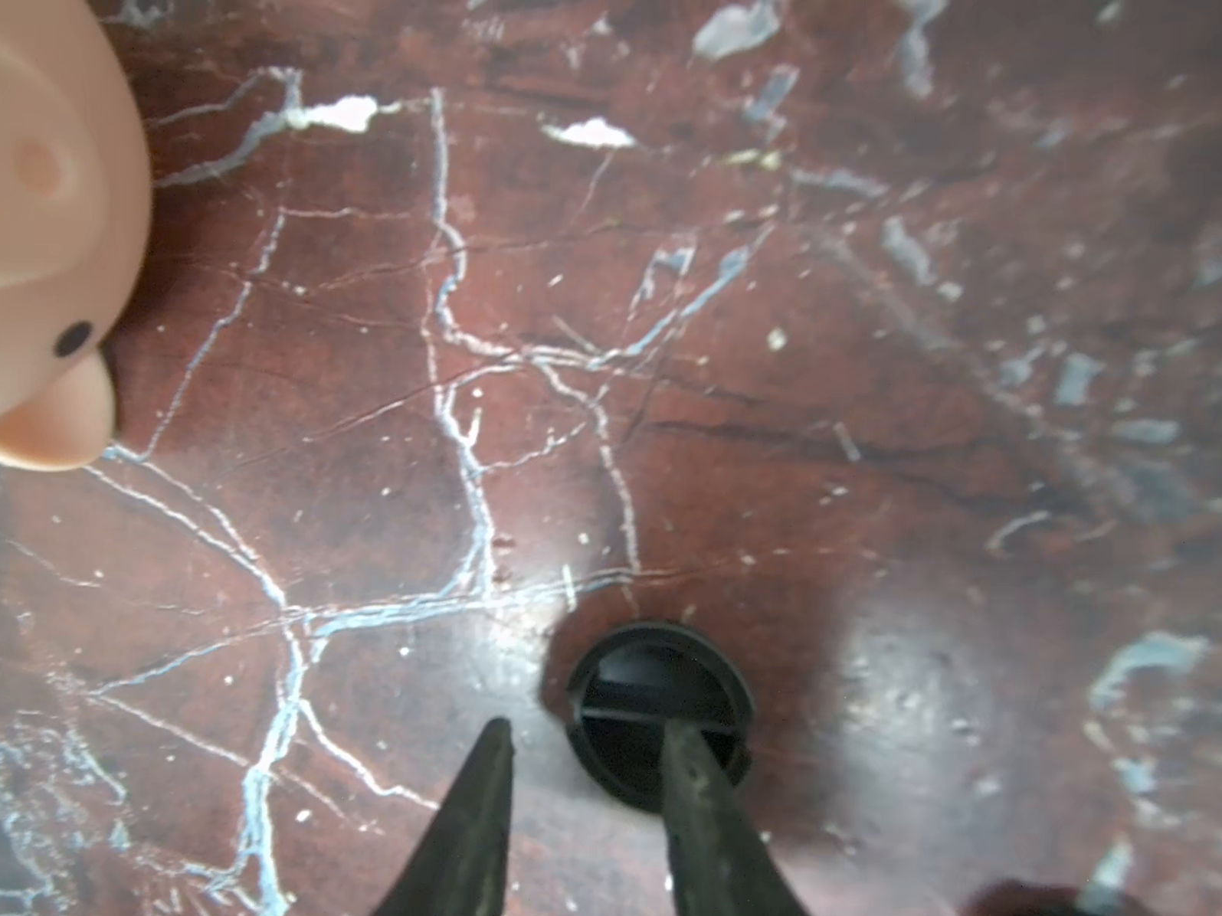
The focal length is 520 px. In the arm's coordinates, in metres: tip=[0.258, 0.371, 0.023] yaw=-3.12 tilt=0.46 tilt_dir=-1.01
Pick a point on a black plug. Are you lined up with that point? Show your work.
Black plug: at (658, 676)
Going straight down, the gripper lands at: (598, 722)
Offset right in the picture ≈ 0.012 m
Offset up in the picture ≈ 0.010 m
Picture right, in the arm's axes = (cos(yaw), sin(yaw)) = (cos(-3.12), sin(-3.12)) = (-1.000, -0.022)
Picture up, in the arm's axes = (-sin(yaw), cos(yaw)) = (0.022, -1.000)
Move = offset right * picture right + offset up * picture up = 0.012 * (-1.000, -0.022) + 0.010 * (0.022, -1.000) = (-0.012, -0.010) m
Goal = tip + move = (0.258, 0.371) + (-0.012, -0.010) = (0.246, 0.361) m
Distance to move = sqrt((-0.012)^2 + (-0.010)^2) = 0.016 m
Lined up (within 0.02 m)? 0.016 < 0.02, so yes
